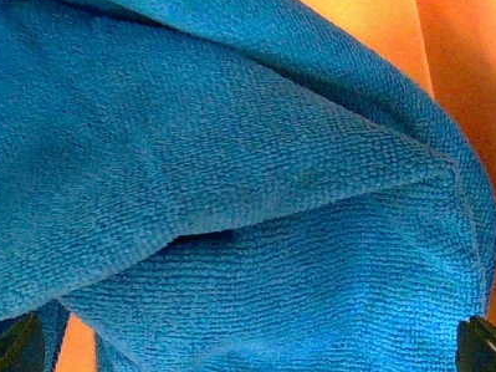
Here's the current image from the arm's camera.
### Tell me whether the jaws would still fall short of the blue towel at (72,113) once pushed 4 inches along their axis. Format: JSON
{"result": false}

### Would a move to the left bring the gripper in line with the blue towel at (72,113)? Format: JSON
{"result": true}

